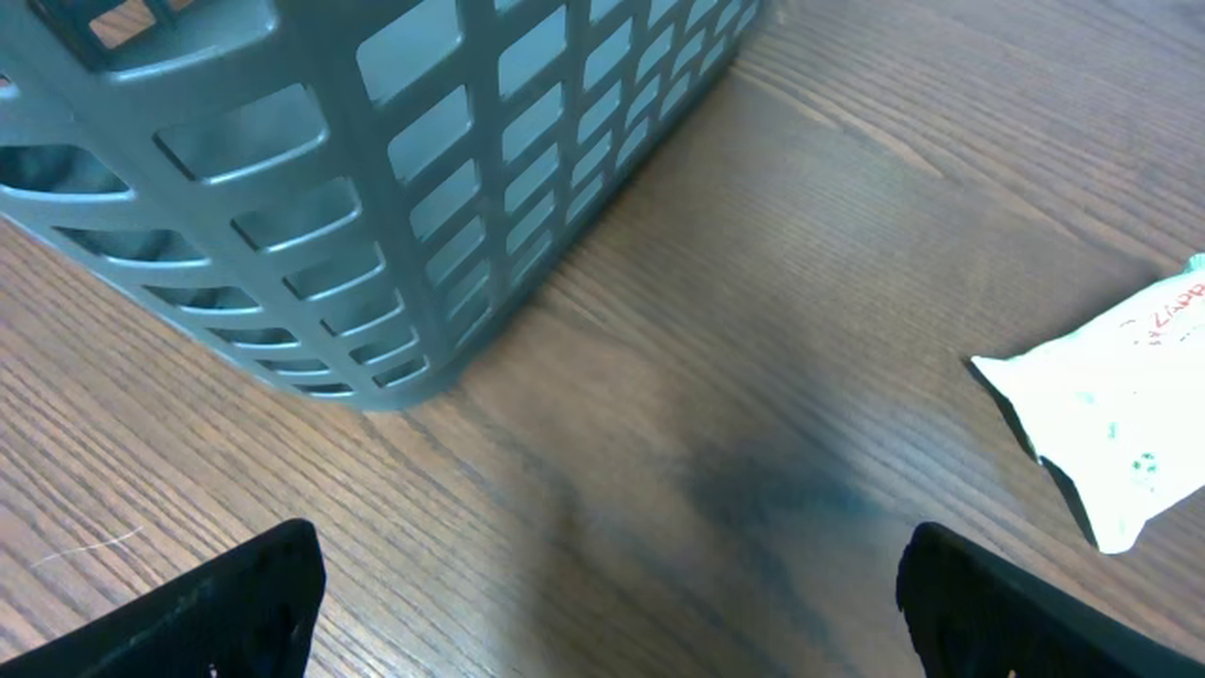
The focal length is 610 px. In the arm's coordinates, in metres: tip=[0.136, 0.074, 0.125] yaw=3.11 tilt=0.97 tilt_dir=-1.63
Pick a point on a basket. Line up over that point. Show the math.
Basket: at (321, 168)
Going straight down, the gripper lands at: (583, 627)
Error right in the picture ≈ -0.053 m
Error up in the picture ≈ 0.065 m
Picture right, in the arm's axes = (cos(yaw), sin(yaw)) = (cos(3.11), sin(3.11)) = (-1.000, 0.032)
Picture up, in the arm's axes = (-sin(yaw), cos(yaw)) = (-0.032, -1.000)
Move = error right × picture right + error up × picture up = -0.053 × (-1.000, 0.032) + 0.065 × (-0.032, -1.000) = (0.051, -0.067) m
Goal = tip + move = (0.136, 0.074) + (0.051, -0.067) = (0.187, 0.007) m
Distance to move = √(0.051² + (-0.067)²) = 0.084 m
Already lined up (within 0.02 m)? 0.084 ≥ 0.02, so no
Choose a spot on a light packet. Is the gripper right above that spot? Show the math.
Light packet: at (1102, 388)
Going straight down, the gripper lands at: (583, 627)
Error right in the picture ≈ 0.205 m
Error up in the picture ≈ 0.086 m
Picture right, in the arm's axes = (cos(yaw), sin(yaw)) = (cos(3.11), sin(3.11)) = (-1.000, 0.032)
Picture up, in the arm's axes = (-sin(yaw), cos(yaw)) = (-0.032, -1.000)
Move = error right × picture right + error up × picture up = 0.205 × (-1.000, 0.032) + 0.086 × (-0.032, -1.000) = (-0.208, -0.079) m
Goal = tip + move = (0.136, 0.074) + (-0.208, -0.079) = (-0.072, -0.005) m
Distance to move = √((-0.208)² + (-0.079)²) = 0.222 m
Lined up (within 0.02 m)? 0.222 ≥ 0.02, so no
